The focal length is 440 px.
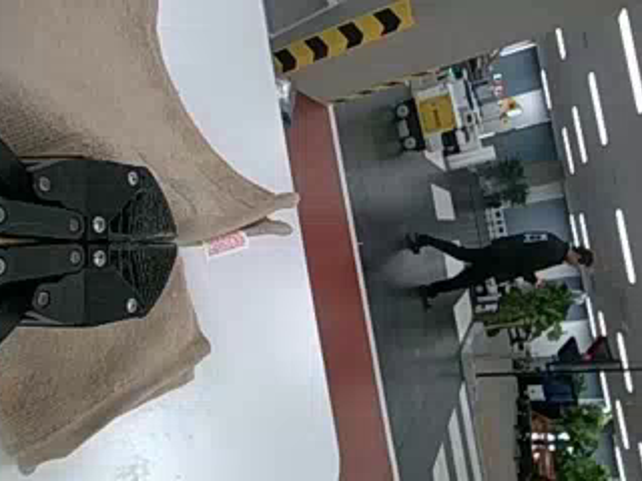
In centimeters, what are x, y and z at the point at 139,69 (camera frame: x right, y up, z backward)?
(-15.0, 14.1, -35.6)

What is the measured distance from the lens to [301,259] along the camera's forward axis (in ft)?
1.90

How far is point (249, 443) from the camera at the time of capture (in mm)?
426

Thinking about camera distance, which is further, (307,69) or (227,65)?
(307,69)

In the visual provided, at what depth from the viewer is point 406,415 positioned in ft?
12.03

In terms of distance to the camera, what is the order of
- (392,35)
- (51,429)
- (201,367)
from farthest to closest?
(392,35) > (201,367) > (51,429)

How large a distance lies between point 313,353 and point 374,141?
389.0 cm

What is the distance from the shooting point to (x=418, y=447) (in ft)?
12.39

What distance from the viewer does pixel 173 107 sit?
0.39 m

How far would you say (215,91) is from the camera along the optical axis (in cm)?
47.4

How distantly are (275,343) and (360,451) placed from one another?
8.614 feet

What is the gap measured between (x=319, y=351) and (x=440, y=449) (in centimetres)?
446.1

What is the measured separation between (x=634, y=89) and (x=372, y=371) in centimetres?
496.8

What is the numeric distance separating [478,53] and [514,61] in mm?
10013

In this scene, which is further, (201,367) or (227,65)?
(227,65)

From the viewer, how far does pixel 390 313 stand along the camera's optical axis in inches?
150.41

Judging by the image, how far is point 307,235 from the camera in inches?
105.17

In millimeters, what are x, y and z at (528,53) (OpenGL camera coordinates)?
(5256, 4755, -10930)

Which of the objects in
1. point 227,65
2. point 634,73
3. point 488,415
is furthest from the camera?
point 488,415

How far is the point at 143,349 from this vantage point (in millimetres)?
324

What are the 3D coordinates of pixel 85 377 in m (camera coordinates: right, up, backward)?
(-0.155, -0.090, -0.285)

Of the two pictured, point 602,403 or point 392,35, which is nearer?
point 392,35

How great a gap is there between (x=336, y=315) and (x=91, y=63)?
2591 millimetres
